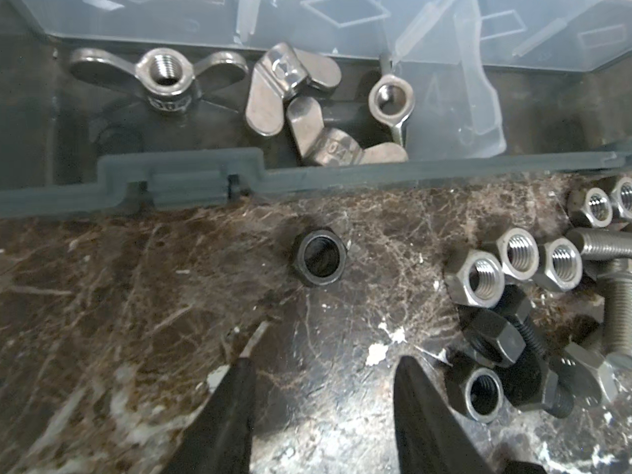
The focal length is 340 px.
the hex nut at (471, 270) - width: 3 centimetres
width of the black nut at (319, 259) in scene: 2 centimetres
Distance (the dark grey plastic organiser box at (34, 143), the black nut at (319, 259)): 10 centimetres
